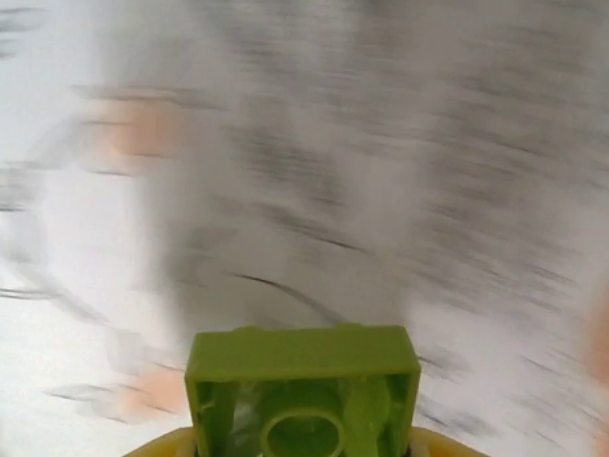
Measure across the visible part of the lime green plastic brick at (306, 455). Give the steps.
Real size ≈ 3.1 cm
Endpoints: (198, 455), (403, 455)
Apparent size = 403 - 198 = 205 px
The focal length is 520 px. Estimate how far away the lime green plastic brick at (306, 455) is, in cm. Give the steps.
Depth = focal length × real size / apparent size = 520 × 3.1 / 205 = 7.9 cm
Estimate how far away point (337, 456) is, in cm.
8.2
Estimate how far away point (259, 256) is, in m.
0.108
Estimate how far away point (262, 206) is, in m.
0.103
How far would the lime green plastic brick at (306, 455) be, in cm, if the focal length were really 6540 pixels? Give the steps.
Depth = focal length × real size / apparent size = 6540 × 3.1 / 205 = 98.9 cm
